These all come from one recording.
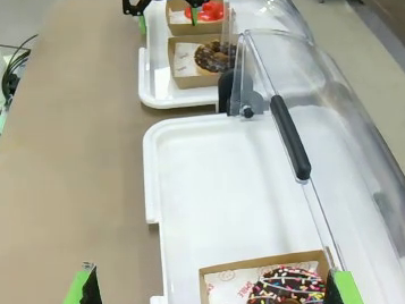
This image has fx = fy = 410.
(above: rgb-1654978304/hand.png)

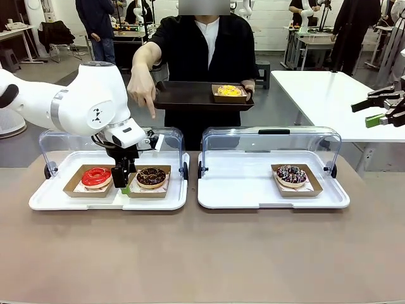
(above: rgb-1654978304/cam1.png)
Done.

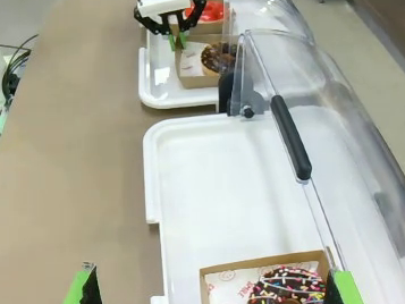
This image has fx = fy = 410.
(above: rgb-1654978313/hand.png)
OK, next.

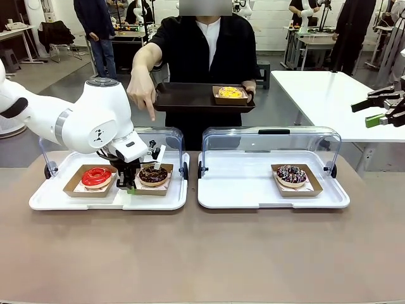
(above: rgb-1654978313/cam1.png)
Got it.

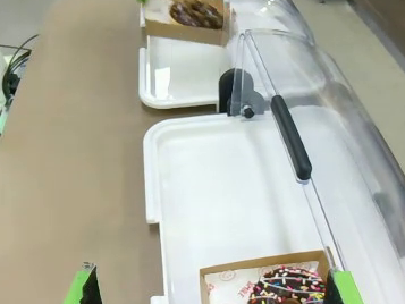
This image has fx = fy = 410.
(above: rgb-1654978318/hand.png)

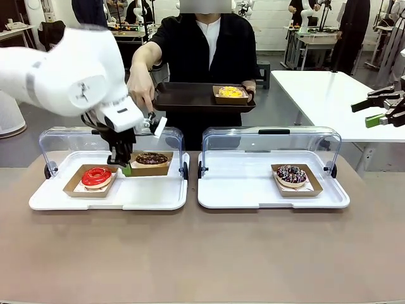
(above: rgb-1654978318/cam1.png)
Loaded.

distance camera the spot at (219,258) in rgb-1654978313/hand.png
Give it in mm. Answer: 465mm.
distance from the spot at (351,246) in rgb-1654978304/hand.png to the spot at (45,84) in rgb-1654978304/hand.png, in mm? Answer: 600mm.
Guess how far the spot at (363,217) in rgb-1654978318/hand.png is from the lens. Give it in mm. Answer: 500mm.
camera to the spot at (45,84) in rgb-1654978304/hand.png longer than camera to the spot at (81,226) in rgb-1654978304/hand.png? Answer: Yes.
